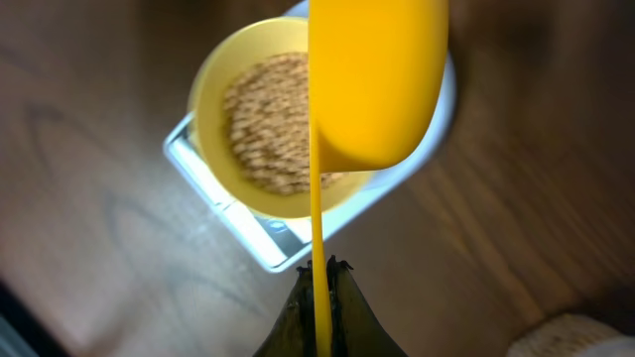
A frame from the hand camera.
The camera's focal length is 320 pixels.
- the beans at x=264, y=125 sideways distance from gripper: left by 3.6 centimetres
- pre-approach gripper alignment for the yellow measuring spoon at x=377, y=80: right by 1.9 centimetres; up by 5.7 centimetres
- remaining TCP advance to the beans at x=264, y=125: 14.7 centimetres
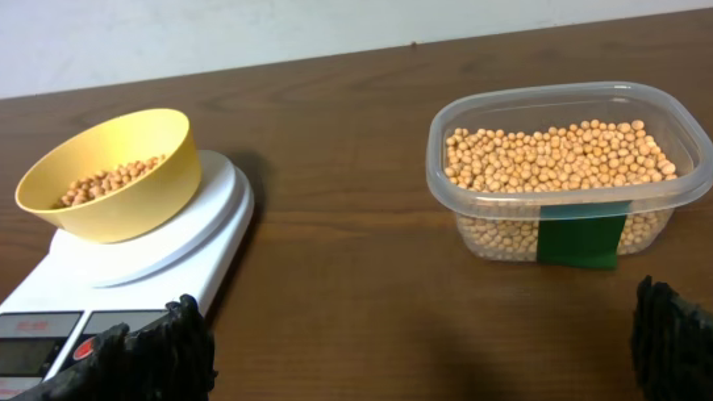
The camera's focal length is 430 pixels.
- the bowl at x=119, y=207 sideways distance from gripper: left by 18.7 centimetres
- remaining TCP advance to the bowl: 16.7 centimetres
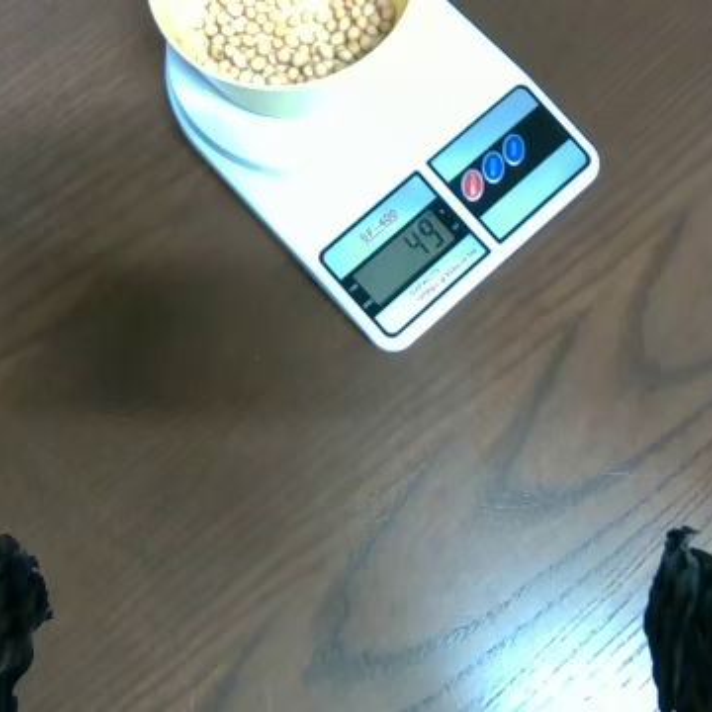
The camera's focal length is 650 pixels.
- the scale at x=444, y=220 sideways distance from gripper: right by 4.7 centimetres
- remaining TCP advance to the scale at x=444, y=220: 24.7 centimetres
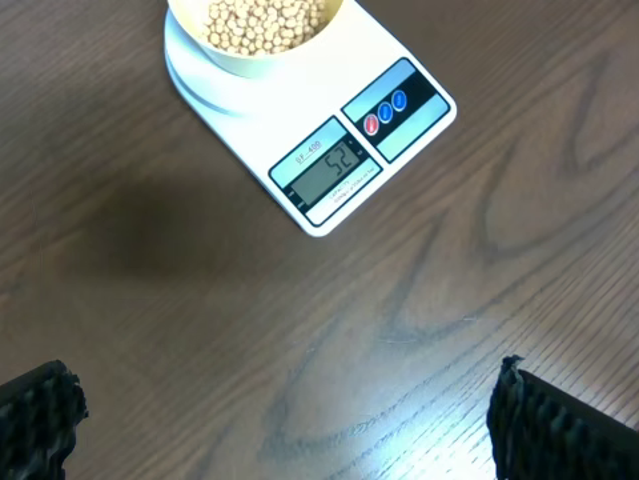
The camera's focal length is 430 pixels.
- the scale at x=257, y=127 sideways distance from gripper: left by 2.2 centimetres
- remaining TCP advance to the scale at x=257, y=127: 25.4 centimetres
